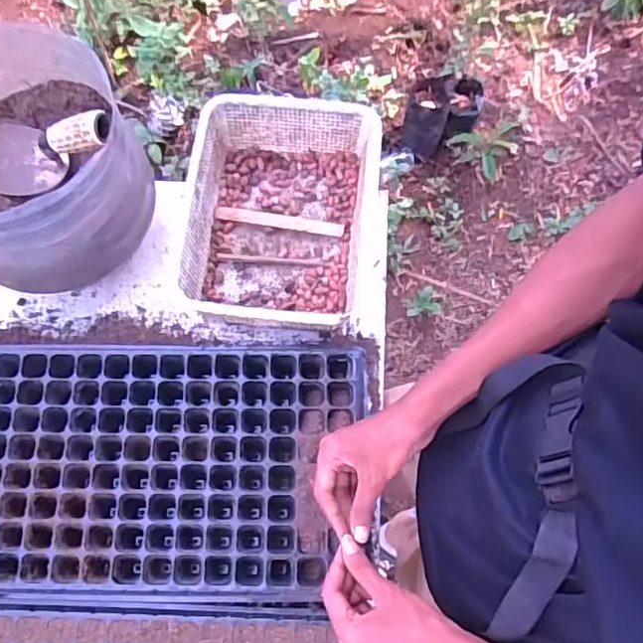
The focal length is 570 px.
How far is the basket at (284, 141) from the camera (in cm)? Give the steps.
Edge pixels: (283, 96), (283, 326)
Actual size ≈ 28.1 cm
Size in the image = 326 - 96 = 230 px
Depth = focal length · actual size / size in the image = 570 · 28.1 / 230 = 69.6 cm
